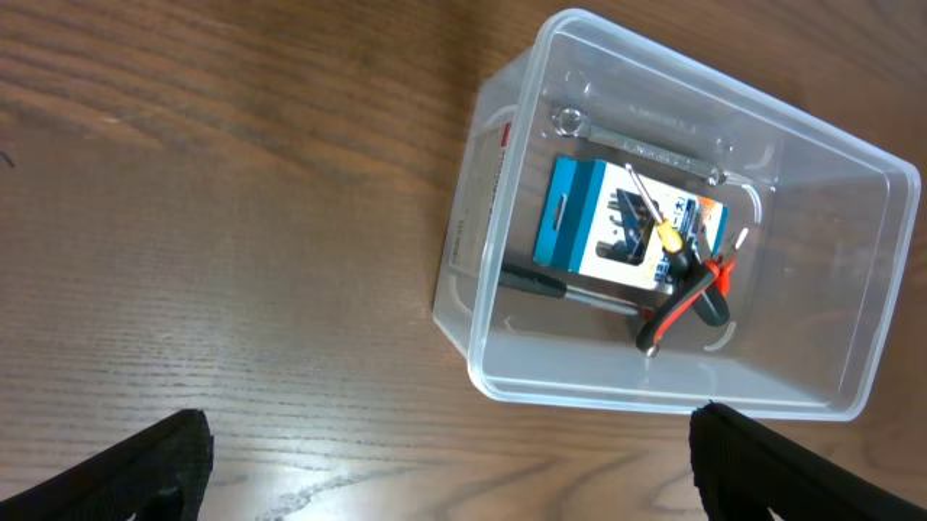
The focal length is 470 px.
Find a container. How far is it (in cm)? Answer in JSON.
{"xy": [821, 194], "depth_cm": 37.1}
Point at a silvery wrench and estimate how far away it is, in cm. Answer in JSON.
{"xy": [574, 125], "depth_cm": 33.0}
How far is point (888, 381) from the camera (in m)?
0.522
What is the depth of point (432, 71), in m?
0.289
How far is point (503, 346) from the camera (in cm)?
29.1
